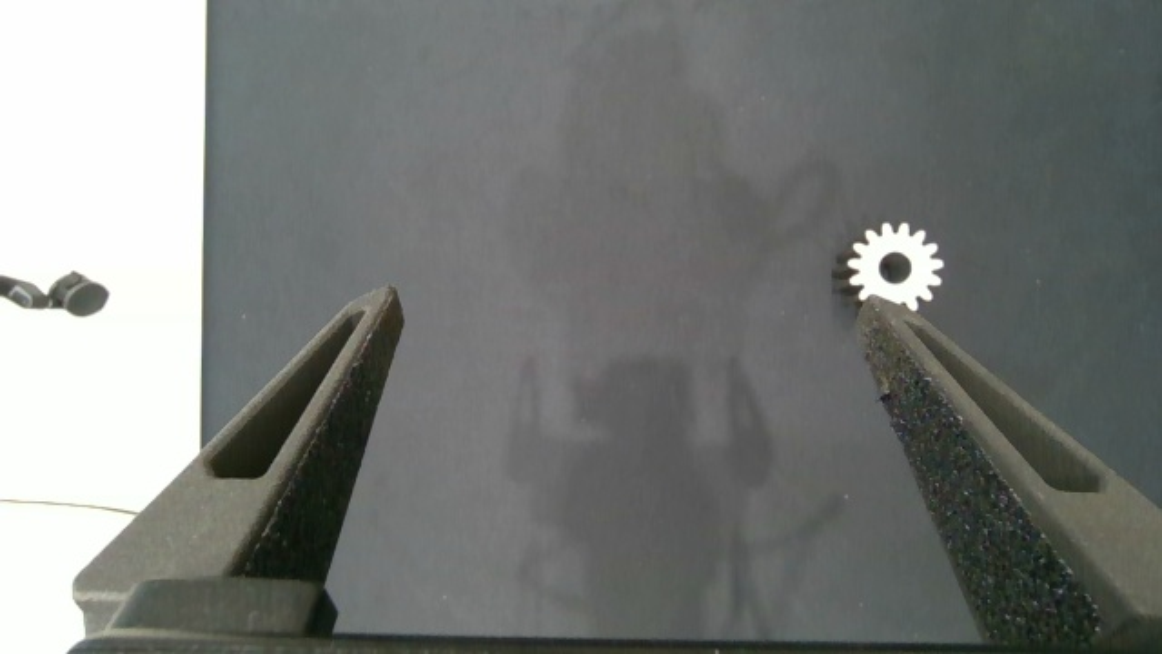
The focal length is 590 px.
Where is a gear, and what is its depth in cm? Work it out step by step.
Location: (894, 264)
Edge pixels: (851, 256), (933, 271)
Size in pixels = √((933 - 851)² + (271 - 256)²) = 83 px
Real size ≈ 3.7 cm
Distance from the camera = focal length · real size / size in pixels = 590 · 3.7 / 83 = 26.3 cm
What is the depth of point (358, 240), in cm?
32.6
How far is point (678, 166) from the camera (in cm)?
31.0
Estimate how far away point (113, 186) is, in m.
0.34
